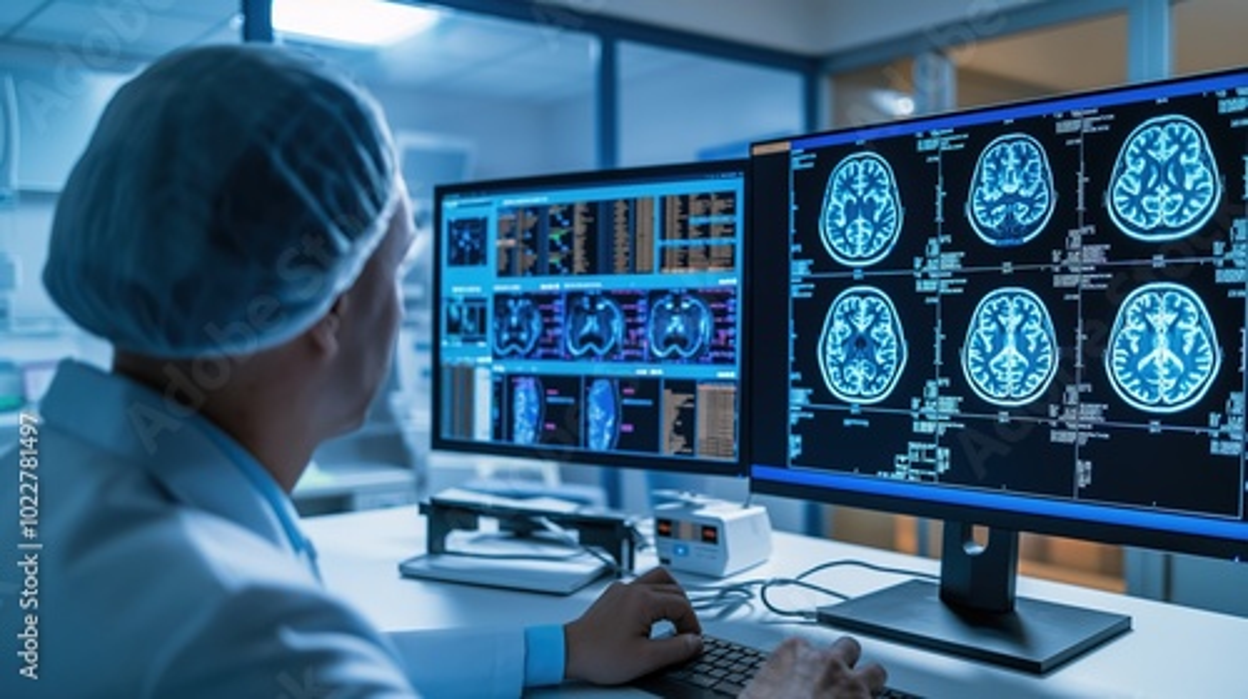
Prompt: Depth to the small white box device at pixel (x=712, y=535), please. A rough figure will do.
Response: Around 1.6 m

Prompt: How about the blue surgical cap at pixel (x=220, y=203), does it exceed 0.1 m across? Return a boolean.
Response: True

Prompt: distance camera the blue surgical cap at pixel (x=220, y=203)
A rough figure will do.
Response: Around 1.0 m

